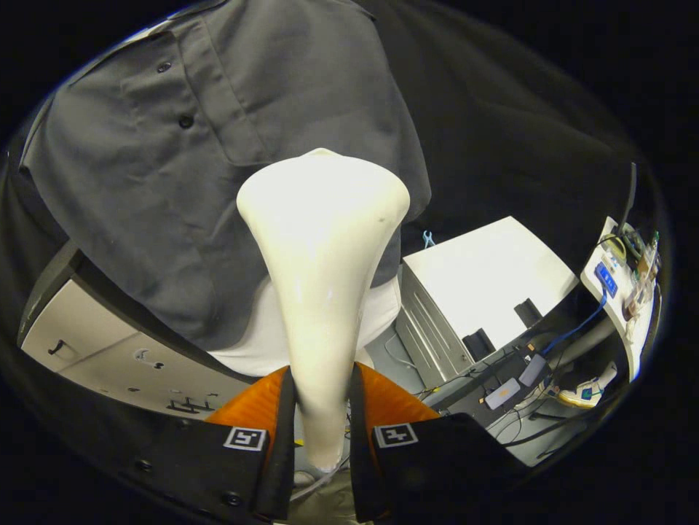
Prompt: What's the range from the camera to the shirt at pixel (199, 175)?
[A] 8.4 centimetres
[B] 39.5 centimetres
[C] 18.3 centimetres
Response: [C]

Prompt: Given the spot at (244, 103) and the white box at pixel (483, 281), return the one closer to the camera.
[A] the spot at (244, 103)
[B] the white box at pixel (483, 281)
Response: [A]

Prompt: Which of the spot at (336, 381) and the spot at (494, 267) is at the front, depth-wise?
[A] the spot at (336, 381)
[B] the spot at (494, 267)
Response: [A]

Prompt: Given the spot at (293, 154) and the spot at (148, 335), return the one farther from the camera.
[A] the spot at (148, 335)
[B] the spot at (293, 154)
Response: [A]

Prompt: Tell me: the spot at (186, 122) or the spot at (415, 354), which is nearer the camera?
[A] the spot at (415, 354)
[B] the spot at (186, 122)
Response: [B]

